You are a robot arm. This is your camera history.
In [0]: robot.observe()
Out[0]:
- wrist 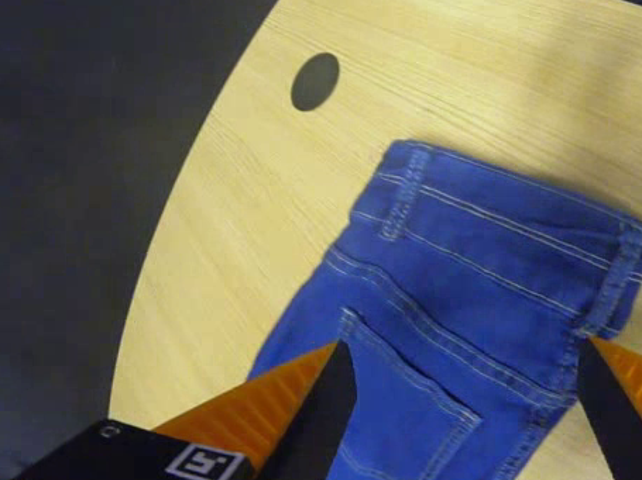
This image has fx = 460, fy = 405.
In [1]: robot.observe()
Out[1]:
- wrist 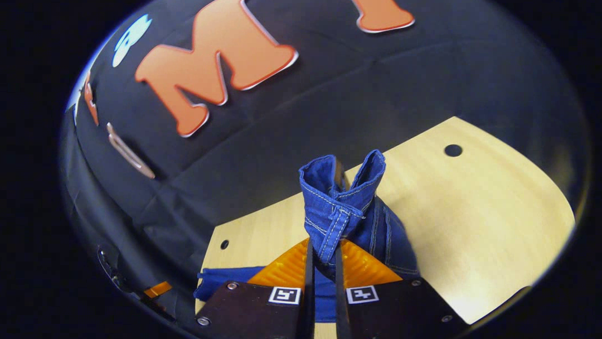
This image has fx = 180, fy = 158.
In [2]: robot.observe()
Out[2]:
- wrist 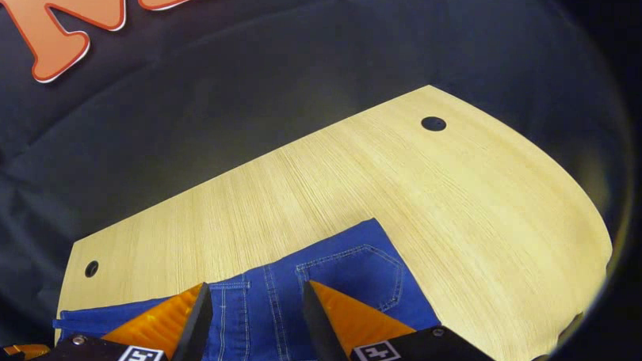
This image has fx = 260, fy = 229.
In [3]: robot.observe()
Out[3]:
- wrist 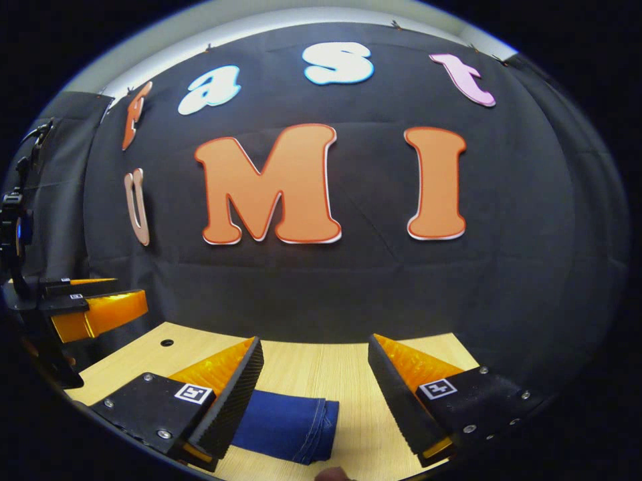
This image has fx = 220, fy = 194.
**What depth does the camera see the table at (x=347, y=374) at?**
Approximately 42.7 centimeters.

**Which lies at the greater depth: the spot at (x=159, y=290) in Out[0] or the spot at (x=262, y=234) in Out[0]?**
The spot at (x=159, y=290) in Out[0].

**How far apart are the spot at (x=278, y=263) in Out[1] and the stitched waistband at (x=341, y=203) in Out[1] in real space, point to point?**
Approximately 6.4 centimeters.

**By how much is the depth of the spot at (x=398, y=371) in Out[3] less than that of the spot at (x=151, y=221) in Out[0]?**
37.4 centimeters.

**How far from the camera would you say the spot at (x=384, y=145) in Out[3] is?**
Approximately 41.1 centimeters.

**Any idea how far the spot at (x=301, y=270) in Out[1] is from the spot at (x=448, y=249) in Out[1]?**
Approximately 27.6 centimeters.

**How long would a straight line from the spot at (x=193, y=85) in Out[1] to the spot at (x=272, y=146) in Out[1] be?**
Approximately 25.7 centimeters.

